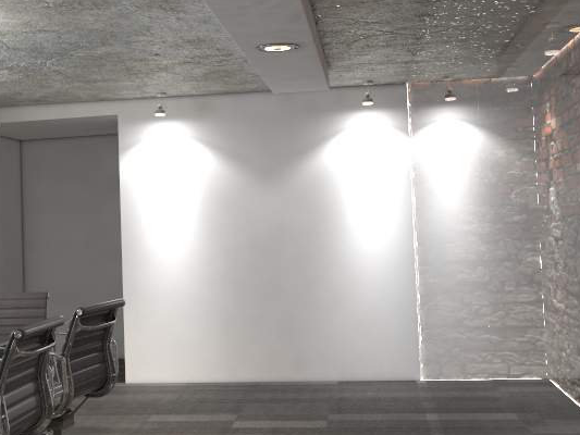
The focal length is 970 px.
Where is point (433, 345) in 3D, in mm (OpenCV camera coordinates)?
(763, 681, 5273)

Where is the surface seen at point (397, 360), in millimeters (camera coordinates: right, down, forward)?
(770, 1027, 7088)

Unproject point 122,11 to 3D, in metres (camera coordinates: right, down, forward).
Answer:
(-0.76, -0.94, 4.33)

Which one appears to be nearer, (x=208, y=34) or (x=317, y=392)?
(x=208, y=34)

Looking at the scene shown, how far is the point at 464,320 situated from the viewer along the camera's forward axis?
11.1 feet

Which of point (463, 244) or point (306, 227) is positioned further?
point (306, 227)

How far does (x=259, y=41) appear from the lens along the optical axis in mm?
4512

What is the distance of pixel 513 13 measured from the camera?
197 centimetres

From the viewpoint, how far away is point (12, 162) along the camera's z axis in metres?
8.53

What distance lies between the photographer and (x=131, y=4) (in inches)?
166

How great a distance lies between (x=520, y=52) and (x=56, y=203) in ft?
23.9

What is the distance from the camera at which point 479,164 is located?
2.70 m

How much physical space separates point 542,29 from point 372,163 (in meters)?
5.45

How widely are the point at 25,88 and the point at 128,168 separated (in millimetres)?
1088

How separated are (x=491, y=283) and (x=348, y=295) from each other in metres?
4.57

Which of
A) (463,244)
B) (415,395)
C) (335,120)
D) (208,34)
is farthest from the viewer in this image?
(335,120)

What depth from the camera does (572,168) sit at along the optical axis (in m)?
1.47

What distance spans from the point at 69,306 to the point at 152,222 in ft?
6.25

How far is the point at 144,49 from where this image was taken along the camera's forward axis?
5295 mm

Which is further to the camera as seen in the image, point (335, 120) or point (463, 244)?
point (335, 120)

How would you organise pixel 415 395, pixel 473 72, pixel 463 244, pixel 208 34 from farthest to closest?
1. pixel 415 395
2. pixel 208 34
3. pixel 463 244
4. pixel 473 72

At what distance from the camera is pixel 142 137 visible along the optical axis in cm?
725

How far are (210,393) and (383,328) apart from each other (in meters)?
1.34
